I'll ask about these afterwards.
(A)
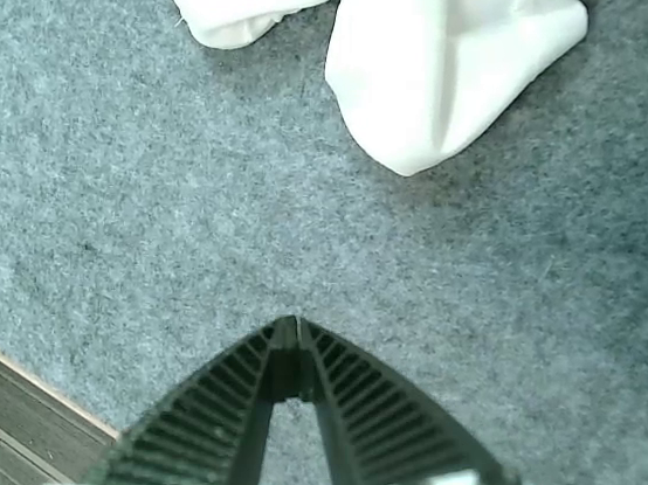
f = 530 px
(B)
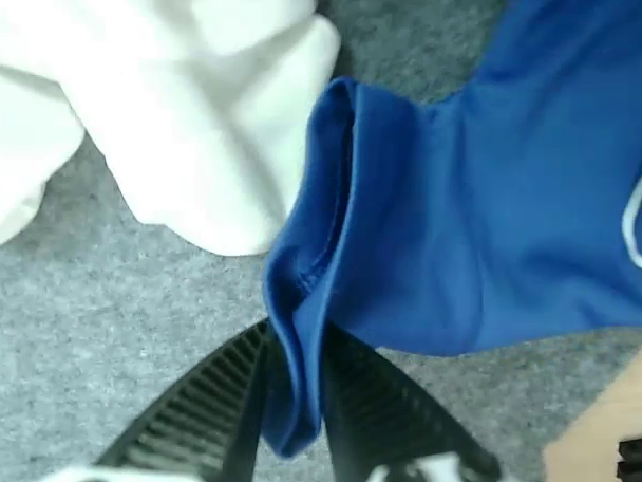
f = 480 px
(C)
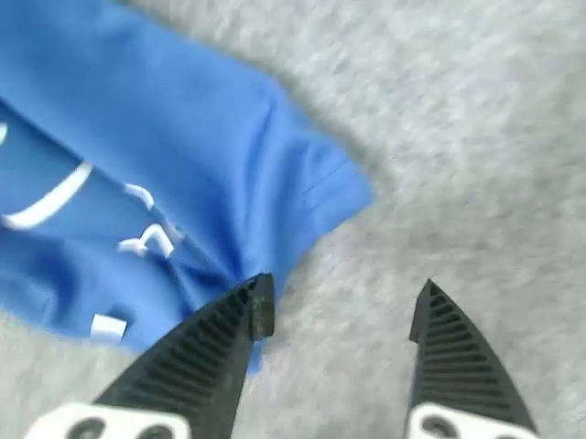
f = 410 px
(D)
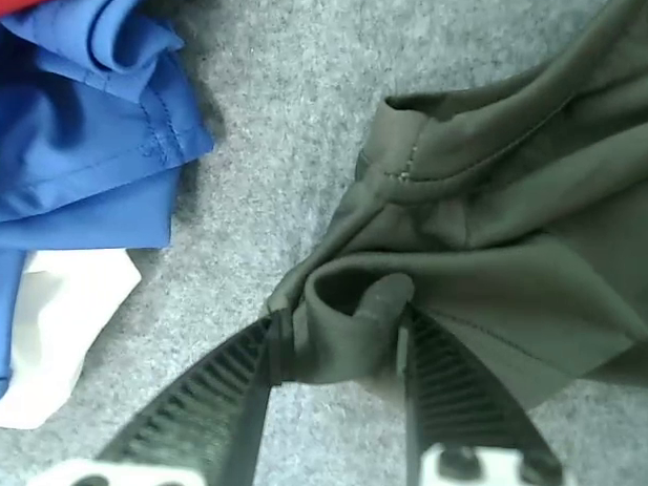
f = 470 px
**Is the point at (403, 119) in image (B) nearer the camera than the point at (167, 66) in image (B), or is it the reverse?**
point at (167, 66) in image (B)

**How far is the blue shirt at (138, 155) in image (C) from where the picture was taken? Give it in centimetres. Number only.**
16.0

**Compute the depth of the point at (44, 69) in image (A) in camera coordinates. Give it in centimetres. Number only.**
25.0

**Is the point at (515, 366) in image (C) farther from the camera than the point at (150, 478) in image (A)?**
yes

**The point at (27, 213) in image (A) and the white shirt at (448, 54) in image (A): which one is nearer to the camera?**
white shirt at (448, 54) in image (A)

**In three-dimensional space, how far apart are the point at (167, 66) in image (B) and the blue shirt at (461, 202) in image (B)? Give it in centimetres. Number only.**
10.2

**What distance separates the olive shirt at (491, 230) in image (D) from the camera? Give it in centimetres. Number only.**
14.7

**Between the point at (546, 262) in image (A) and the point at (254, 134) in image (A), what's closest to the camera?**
point at (546, 262) in image (A)

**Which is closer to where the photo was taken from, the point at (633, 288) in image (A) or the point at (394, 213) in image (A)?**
point at (633, 288) in image (A)

